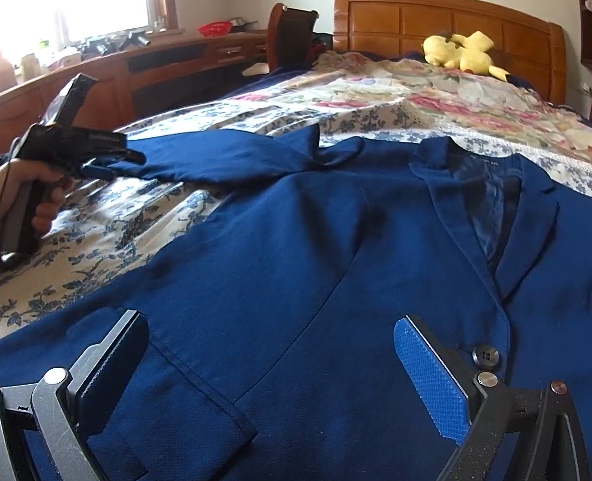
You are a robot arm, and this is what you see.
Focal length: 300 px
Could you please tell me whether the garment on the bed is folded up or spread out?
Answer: It is spread out across the bed.
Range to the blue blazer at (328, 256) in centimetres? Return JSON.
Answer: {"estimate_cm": 21.0}
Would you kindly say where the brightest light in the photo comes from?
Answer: The window at the upper left.
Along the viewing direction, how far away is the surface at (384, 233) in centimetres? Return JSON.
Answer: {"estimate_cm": 24.4}
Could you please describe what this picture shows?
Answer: A dark blue blazer lies on a bed with floral bedding, with gripper jaws in the foreground, a hand holding a black device at the left, and a yellow plush toy near the wooden headboard.
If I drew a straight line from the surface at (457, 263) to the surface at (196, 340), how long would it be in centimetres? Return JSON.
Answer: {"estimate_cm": 19.3}
